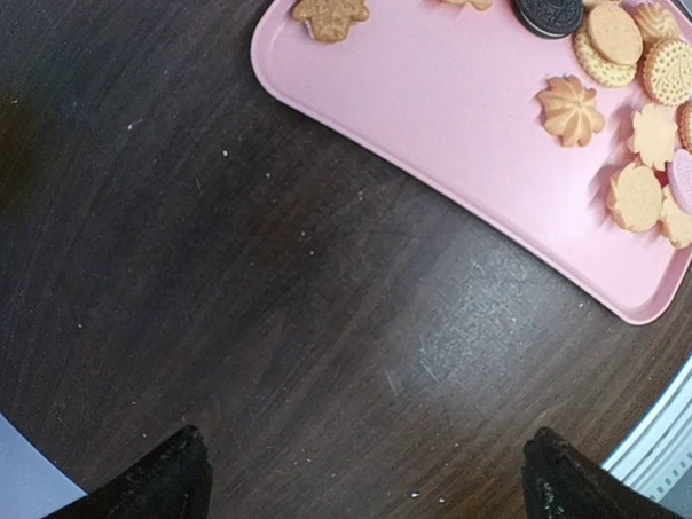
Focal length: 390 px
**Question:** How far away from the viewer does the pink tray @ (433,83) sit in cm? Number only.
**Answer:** 19

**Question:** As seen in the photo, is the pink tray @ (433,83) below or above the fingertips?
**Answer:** above

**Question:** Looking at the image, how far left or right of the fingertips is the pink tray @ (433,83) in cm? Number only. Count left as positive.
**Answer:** -3

